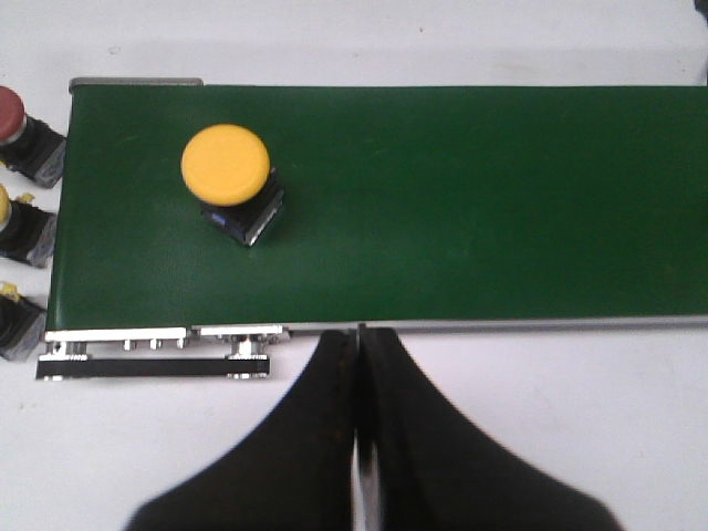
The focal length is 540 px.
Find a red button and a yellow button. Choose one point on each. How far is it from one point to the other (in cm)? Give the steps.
Red button: pixel (11, 104), depth ≈ 31.4 cm
Yellow button: pixel (225, 157), depth ≈ 24.7 cm
Difference across the image ≈ 14.4 cm
Depth difference = 31.4 − 24.7 = 6.7 cm
Distance = √(difference across the image² + depth difference²) = √(14.4² + 6.7²) = 15.9 cm
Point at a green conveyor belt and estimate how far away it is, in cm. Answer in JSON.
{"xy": [472, 204], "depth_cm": 32.0}
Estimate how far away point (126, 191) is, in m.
0.310
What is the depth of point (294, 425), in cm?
7.8
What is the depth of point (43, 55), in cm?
40.3
